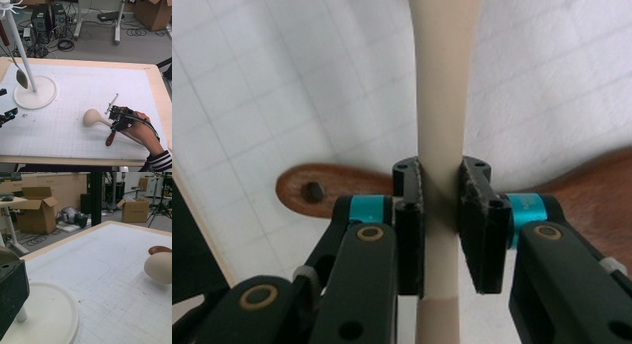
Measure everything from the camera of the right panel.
Input: Tell me the distance from the camera to pixel (630, 201).
Output: 12.6cm
Input: From this vantage point, how far off is pixel (430, 119)?
Output: 8.1cm
Input: Tell me how much more distant pixel (193, 197) is than pixel (326, 261).
Output: 8.5cm
Input: How much distance separates the camera from pixel (309, 145)?
Output: 14.4cm
Input: I want to know how far pixel (428, 183) is from the camera.
Output: 8.8cm
Input: In this picture, how far from the camera is pixel (405, 79)?
Output: 13.9cm
Input: From pixel (428, 183), how far is pixel (430, 119)?
Output: 1.8cm
